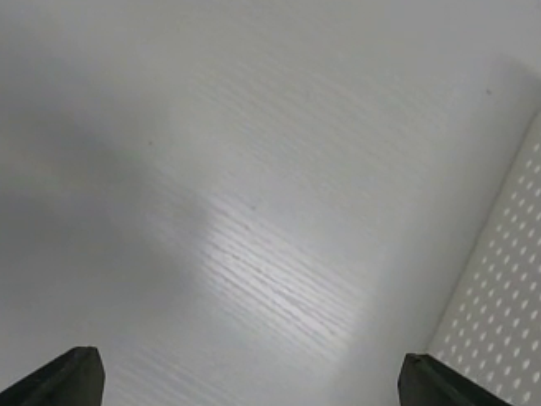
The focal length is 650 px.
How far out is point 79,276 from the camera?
1.005ft

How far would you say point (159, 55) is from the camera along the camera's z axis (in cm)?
31.2

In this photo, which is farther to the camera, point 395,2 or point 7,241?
point 395,2

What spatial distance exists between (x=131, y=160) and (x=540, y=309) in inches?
7.81

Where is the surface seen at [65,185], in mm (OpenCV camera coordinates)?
(-96, -8, 304)

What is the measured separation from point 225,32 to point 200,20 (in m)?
0.013

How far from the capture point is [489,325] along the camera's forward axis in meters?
0.311

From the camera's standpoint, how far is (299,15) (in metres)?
0.327

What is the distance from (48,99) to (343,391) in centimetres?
20.8

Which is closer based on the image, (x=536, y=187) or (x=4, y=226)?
(x=4, y=226)

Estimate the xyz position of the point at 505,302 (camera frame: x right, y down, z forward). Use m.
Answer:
(0.112, 0.048, 0.308)

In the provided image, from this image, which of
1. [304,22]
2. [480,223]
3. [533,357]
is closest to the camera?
[533,357]

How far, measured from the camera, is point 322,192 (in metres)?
0.333

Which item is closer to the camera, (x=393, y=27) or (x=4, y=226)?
(x=4, y=226)

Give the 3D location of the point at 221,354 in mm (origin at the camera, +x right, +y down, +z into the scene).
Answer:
(-25, 77, 324)

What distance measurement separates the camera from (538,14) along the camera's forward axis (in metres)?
0.357

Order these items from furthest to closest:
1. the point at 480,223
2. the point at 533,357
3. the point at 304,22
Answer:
the point at 480,223 → the point at 304,22 → the point at 533,357

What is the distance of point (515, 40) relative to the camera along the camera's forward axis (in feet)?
1.163

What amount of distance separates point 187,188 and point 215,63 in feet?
0.200

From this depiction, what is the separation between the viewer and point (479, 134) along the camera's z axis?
0.352 metres

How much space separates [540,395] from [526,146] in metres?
0.145

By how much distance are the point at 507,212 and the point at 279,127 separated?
0.415ft

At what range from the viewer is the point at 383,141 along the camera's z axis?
13.37 inches
